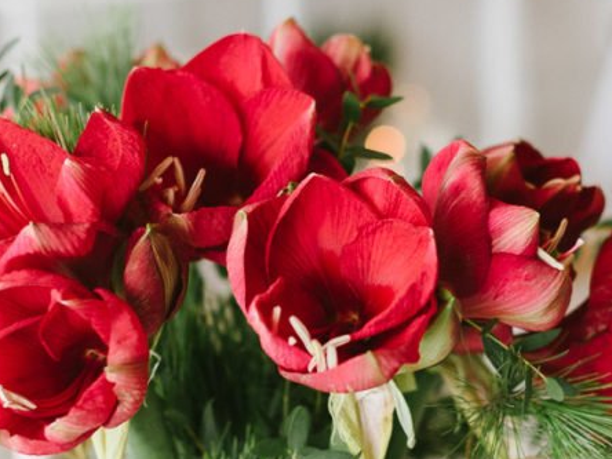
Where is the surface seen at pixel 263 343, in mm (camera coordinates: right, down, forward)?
(-16, 44, 545)

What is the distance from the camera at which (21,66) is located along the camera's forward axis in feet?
2.45

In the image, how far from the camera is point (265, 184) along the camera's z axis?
1.98 ft

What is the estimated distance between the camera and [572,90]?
4.16 m

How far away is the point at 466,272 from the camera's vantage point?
588mm

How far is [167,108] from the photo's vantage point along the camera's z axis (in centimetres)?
64

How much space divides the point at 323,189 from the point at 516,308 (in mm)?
95

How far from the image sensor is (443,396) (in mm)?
700

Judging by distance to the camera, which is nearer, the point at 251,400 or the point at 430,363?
the point at 430,363

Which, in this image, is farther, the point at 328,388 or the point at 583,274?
the point at 583,274

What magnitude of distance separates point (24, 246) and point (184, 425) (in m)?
0.18

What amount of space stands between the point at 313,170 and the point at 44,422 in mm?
173

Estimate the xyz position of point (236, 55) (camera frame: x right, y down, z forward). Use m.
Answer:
(-0.03, -0.08, 0.66)

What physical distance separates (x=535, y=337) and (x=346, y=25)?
3.06 metres

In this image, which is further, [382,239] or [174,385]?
[174,385]

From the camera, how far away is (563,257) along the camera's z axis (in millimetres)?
586

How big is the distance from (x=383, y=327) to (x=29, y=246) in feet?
0.47

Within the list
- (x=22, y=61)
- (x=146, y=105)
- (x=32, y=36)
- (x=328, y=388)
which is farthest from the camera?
(x=32, y=36)

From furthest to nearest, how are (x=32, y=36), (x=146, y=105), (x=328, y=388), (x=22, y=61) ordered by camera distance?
1. (x=32, y=36)
2. (x=22, y=61)
3. (x=146, y=105)
4. (x=328, y=388)

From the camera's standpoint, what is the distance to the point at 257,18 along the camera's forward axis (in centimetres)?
353

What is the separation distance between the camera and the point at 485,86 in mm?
3778

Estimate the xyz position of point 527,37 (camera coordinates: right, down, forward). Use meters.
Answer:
(0.63, -0.54, 4.00)
